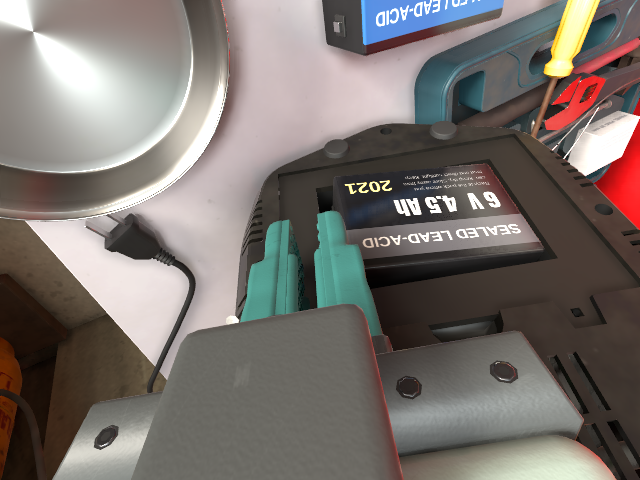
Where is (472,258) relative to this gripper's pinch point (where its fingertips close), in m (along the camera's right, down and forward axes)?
(0.079, 0.008, 0.007)

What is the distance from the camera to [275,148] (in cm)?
23.4

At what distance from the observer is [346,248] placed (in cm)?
12.2

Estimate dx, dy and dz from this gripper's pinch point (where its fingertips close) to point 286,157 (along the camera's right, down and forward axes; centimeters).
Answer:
(-1.9, -5.9, 8.3)

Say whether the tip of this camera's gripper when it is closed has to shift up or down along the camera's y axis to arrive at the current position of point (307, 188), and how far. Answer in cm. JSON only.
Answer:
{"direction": "up", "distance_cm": 3.3}

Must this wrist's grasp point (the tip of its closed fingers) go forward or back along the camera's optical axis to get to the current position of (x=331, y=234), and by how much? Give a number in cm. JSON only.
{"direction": "back", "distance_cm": 2.6}

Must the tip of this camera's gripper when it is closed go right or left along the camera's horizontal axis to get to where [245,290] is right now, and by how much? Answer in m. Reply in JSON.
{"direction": "left", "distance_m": 0.032}

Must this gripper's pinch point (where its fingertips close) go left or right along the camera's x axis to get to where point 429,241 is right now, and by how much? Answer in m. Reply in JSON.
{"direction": "right", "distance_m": 0.060}

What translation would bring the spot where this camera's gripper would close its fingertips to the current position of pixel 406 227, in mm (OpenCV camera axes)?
(50, -7, 19)

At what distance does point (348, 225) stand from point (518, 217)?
0.091 meters

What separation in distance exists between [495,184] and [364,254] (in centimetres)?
9.4

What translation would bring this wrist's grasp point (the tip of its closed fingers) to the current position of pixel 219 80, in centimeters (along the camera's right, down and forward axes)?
(-4.2, -7.6, 0.1)

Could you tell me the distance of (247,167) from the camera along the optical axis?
0.233m

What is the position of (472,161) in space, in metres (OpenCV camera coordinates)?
(0.094, -0.048, 0.208)

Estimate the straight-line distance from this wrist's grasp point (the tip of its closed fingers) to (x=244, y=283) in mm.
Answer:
43

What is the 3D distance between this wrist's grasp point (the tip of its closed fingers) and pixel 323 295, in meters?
0.055

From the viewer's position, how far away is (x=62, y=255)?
21.0cm

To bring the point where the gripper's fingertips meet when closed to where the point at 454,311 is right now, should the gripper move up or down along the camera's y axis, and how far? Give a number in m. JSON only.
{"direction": "down", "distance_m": 0.031}

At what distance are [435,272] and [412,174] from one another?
64 mm

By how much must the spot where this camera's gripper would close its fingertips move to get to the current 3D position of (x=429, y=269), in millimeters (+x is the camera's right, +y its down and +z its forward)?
(59, 14, 10)
